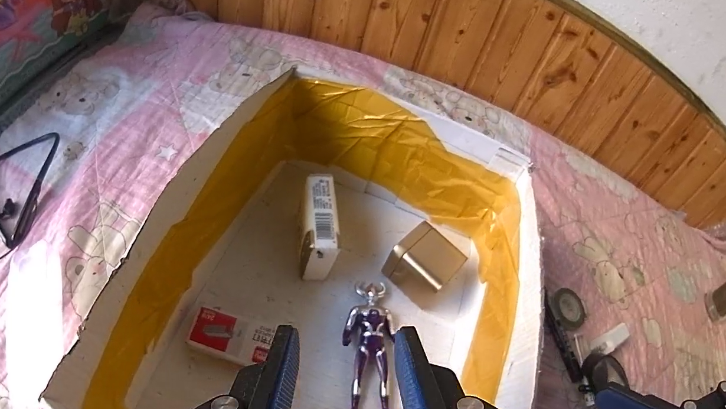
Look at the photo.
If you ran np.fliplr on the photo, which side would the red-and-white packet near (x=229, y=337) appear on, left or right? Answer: right
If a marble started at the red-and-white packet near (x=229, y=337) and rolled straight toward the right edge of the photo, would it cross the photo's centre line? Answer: yes
